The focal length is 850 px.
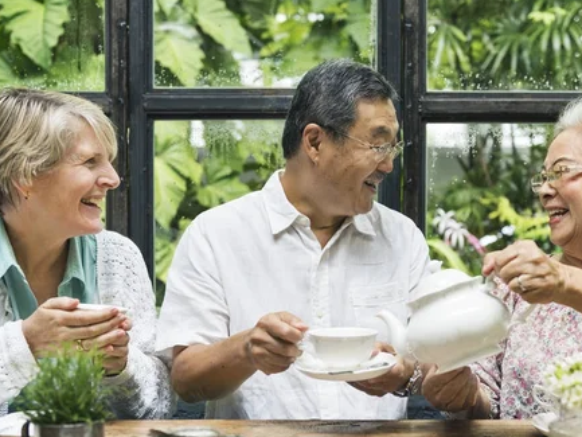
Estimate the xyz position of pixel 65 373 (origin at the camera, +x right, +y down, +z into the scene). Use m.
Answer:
(-0.38, 0.26, 1.44)

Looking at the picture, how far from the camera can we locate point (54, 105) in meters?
2.25

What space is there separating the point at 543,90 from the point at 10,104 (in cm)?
172

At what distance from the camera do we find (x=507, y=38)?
2887 mm

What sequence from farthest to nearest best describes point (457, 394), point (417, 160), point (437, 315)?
point (417, 160), point (457, 394), point (437, 315)

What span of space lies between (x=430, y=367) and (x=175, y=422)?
597 mm

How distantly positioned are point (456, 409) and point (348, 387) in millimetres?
366

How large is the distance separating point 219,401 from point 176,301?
302mm

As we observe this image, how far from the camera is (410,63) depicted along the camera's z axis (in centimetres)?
282

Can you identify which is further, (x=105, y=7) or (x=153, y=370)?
(x=105, y=7)

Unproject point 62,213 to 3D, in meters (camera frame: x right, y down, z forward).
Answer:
(-0.58, -0.01, 2.17)

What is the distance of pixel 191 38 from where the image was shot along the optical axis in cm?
288

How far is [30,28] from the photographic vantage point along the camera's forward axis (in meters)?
2.92

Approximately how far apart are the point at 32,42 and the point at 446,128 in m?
1.43

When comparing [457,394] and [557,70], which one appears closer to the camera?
[457,394]

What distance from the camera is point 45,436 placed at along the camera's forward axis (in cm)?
143

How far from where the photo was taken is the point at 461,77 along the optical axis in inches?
113

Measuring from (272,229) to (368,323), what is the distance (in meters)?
0.37

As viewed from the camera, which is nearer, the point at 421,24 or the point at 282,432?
the point at 282,432

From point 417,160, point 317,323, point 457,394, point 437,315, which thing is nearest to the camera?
point 437,315

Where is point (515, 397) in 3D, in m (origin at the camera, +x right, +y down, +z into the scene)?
(0.55, 0.44, 2.07)

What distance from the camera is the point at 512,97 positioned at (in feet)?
9.36

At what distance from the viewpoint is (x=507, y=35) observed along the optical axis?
2.89 metres
